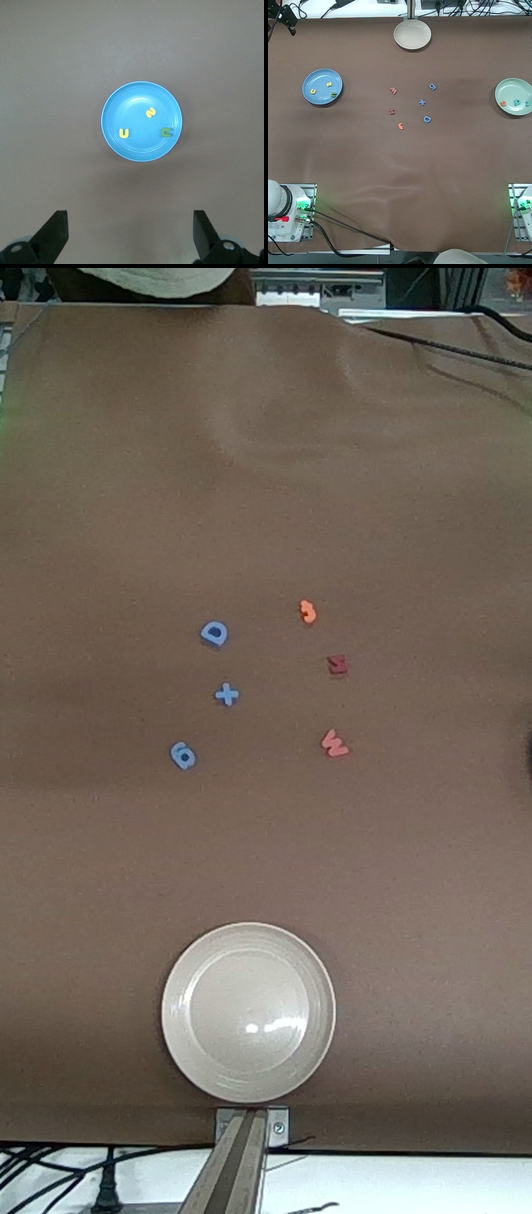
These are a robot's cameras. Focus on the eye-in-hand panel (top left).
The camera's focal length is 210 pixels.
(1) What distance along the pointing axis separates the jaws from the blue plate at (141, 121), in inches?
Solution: 15.0
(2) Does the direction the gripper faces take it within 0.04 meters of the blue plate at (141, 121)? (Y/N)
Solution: N
